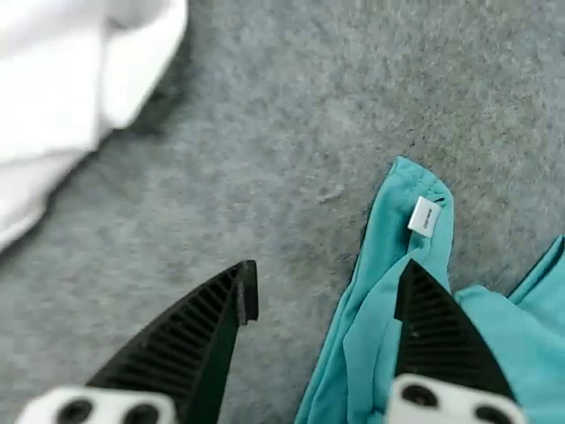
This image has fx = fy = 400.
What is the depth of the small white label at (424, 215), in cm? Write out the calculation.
Physical size ≈ 1.5 cm
Edges: (418, 233), (430, 201)
Size in the image = √((430 − 418)² + (233 − 201)²) = 34 px
Depth = focal length × physical size ÷ size in the image = 400 × 1.5 ÷ 34 = 17.6 cm
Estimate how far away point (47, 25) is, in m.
0.113
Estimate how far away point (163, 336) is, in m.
0.094
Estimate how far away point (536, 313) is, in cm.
19.9
